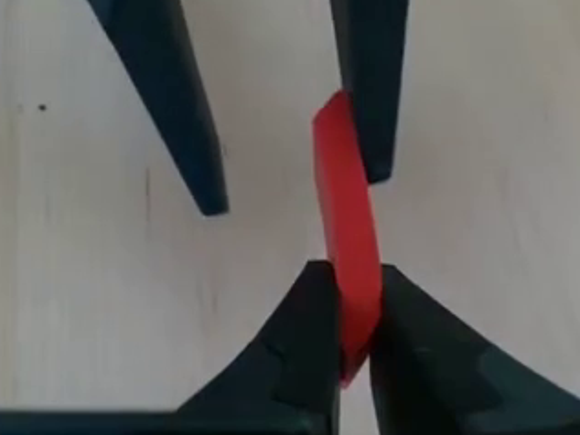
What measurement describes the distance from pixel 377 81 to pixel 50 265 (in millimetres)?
104

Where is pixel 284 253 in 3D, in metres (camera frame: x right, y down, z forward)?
(-0.002, 0.010, 0.166)

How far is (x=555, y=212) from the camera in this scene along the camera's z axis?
0.18 meters

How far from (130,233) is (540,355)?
4.62 inches

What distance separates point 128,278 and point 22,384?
0.04 meters

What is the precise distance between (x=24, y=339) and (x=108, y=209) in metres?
0.04

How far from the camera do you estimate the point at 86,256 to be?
0.16 metres

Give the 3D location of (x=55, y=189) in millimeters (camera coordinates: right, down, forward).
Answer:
(-67, -8, 168)

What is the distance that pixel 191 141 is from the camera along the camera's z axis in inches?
4.01

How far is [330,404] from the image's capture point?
63mm

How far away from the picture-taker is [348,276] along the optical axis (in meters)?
0.09

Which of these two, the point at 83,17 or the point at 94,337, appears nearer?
the point at 94,337

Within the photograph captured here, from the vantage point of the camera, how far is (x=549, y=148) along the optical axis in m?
0.19

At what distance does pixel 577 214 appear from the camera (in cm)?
18.0

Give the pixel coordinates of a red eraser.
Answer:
[350,331]

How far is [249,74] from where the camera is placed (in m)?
0.19

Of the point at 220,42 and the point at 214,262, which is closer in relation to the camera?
the point at 214,262

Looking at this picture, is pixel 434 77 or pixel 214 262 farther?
pixel 434 77
